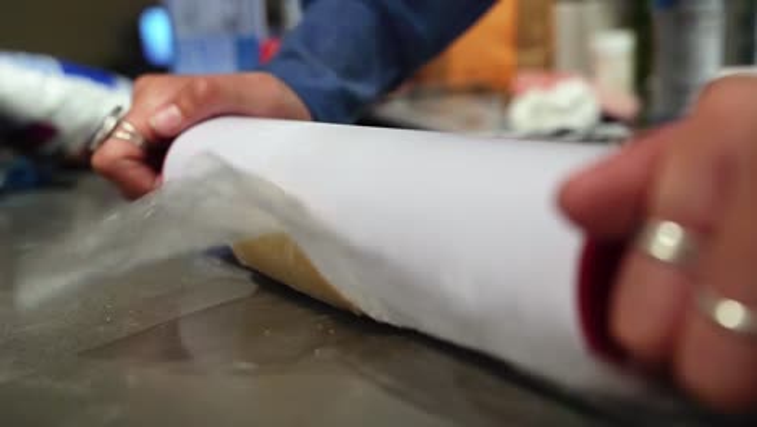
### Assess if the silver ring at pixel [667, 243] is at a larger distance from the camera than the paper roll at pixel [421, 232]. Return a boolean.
false

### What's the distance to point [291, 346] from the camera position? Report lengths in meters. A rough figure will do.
I'd say 0.64 m.

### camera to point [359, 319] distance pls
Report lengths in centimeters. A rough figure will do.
Approximately 67 cm.

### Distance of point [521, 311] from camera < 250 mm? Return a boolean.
false

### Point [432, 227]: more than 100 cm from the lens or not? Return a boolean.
false

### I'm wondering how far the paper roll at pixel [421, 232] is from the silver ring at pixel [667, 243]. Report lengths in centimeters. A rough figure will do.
Looks like 14 cm.

